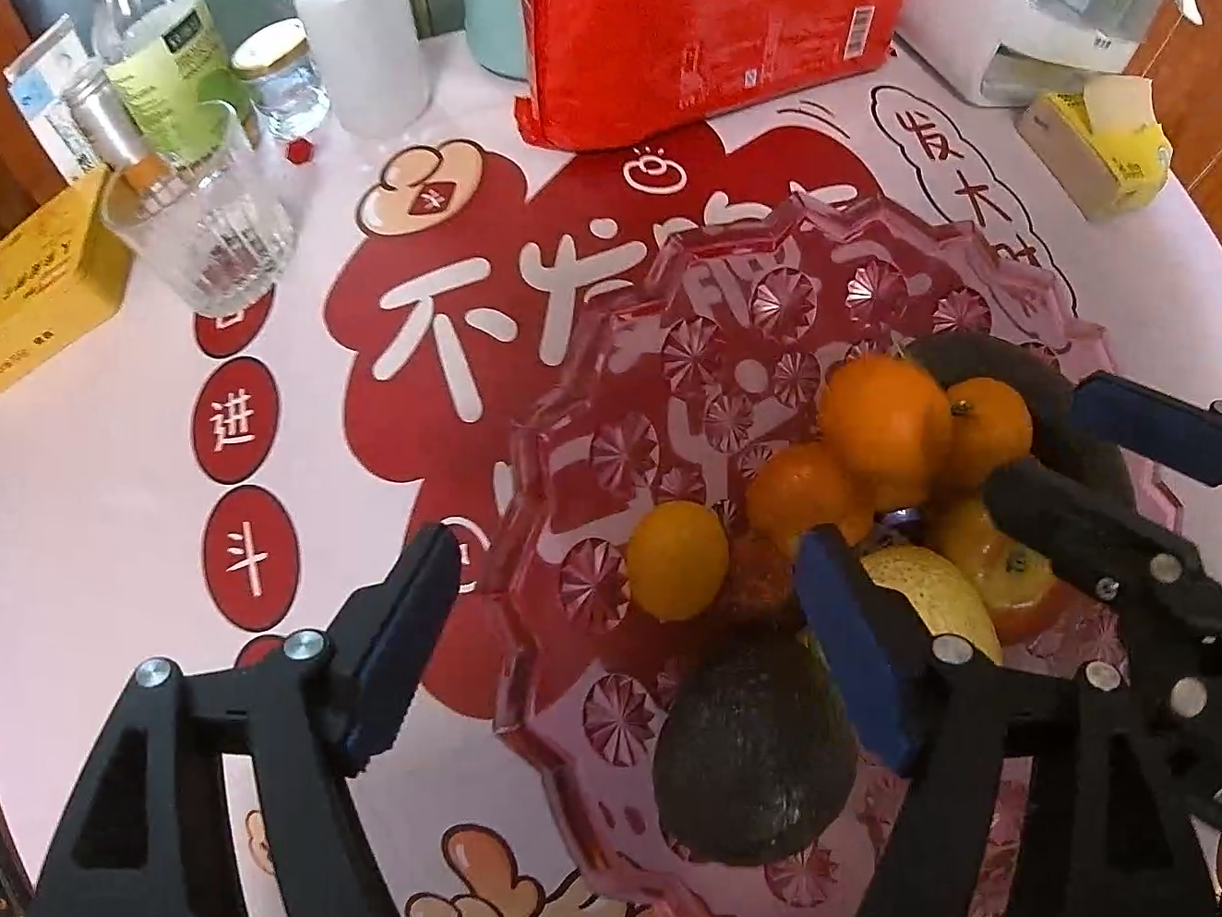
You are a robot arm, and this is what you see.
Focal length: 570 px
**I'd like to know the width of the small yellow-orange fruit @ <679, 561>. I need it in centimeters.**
3.2

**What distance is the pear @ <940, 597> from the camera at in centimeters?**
14.1

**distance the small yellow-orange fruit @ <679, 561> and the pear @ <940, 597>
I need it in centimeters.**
8.0

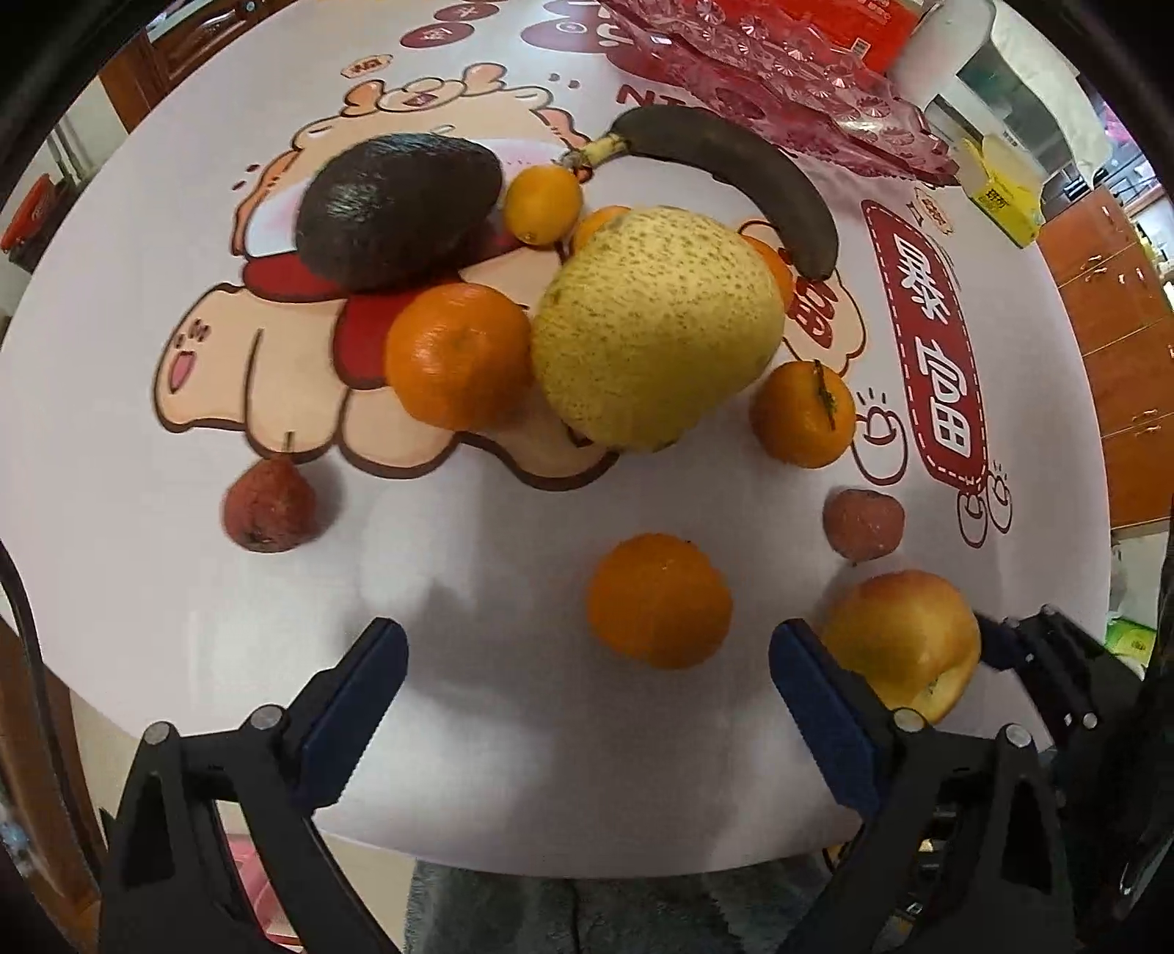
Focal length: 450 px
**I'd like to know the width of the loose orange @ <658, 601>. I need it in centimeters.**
4.1

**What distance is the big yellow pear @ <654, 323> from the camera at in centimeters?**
9.3

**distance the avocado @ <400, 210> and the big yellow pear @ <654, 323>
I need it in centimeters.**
9.2

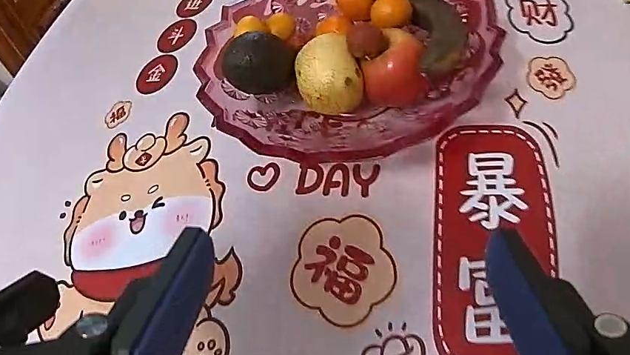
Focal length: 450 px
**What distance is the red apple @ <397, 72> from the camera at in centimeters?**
37.5

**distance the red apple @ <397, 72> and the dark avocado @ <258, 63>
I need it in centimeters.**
11.8

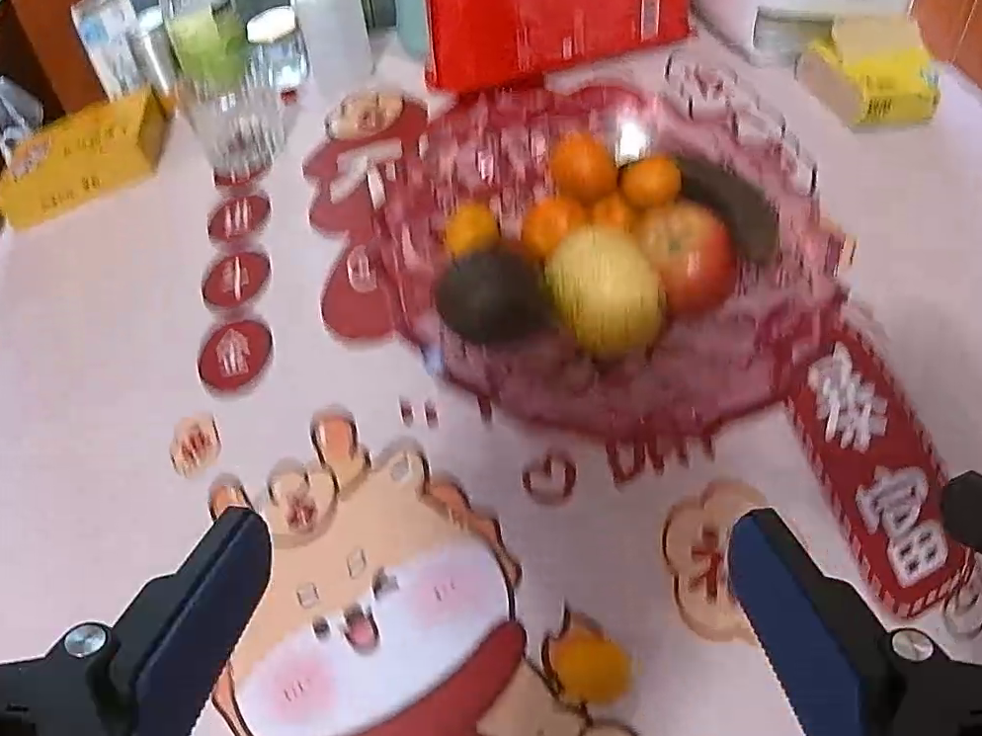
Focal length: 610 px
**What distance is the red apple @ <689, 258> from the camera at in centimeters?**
33.2

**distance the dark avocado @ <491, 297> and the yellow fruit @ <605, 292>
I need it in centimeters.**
6.2

